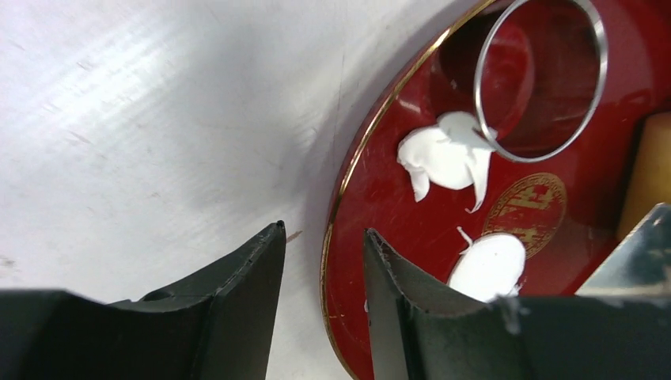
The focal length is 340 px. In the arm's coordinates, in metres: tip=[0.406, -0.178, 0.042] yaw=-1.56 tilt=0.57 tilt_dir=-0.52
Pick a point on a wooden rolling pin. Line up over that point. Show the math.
Wooden rolling pin: at (649, 191)
Going straight down, the gripper lands at: (304, 202)
Gap right in the picture: about 0.233 m
Gap up in the picture: about -0.014 m (as if seen from straight overhead; perspective puts the point's pixel above the landing spot)
Picture right, in the arm's axes = (cos(yaw), sin(yaw)) = (cos(-1.56), sin(-1.56)) = (0.011, -1.000)
Picture up, in the arm's axes = (-sin(yaw), cos(yaw)) = (1.000, 0.011)
Move = gap right * picture right + gap up * picture up = 0.233 * (0.011, -1.000) + (-0.014) * (1.000, 0.011) = (-0.011, -0.233) m
Goal = tip + move = (0.406, -0.178) + (-0.011, -0.233) = (0.395, -0.411) m
Length of the move = sqrt((-0.011)^2 + (-0.233)^2) = 0.233 m
Already lined up (within 0.02 m)? 0.233 >= 0.02, so no
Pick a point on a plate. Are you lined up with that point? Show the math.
Plate: at (553, 201)
Going straight down, the gripper lands at: (304, 202)
Gap right in the picture: about 0.173 m
Gap up in the picture: about -0.021 m
Picture right, in the arm's axes = (cos(yaw), sin(yaw)) = (cos(-1.56), sin(-1.56)) = (0.011, -1.000)
Picture up, in the arm's axes = (-sin(yaw), cos(yaw)) = (1.000, 0.011)
Move = gap right * picture right + gap up * picture up = 0.173 * (0.011, -1.000) + (-0.021) * (1.000, 0.011) = (-0.019, -0.173) m
Goal = tip + move = (0.406, -0.178) + (-0.019, -0.173) = (0.387, -0.351) m
Length of the move = sqrt((-0.019)^2 + (-0.173)^2) = 0.174 m
Lined up (within 0.02 m)? 0.174 >= 0.02, so no
